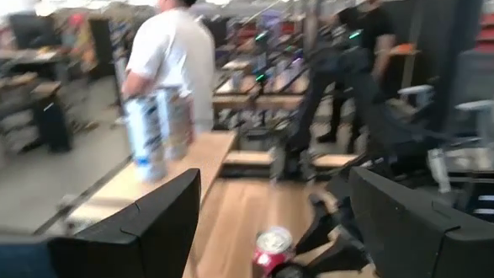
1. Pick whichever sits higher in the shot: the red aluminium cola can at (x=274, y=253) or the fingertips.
the fingertips
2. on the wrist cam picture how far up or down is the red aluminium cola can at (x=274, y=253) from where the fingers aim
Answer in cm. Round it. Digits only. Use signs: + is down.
23
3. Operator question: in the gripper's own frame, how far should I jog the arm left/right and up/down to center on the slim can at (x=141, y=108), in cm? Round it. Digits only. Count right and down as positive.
-20, 6
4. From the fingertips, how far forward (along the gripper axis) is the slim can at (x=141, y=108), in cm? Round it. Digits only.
36
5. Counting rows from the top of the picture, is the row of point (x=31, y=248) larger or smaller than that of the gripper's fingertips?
larger
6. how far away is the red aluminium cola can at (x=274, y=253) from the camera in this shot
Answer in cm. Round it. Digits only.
38
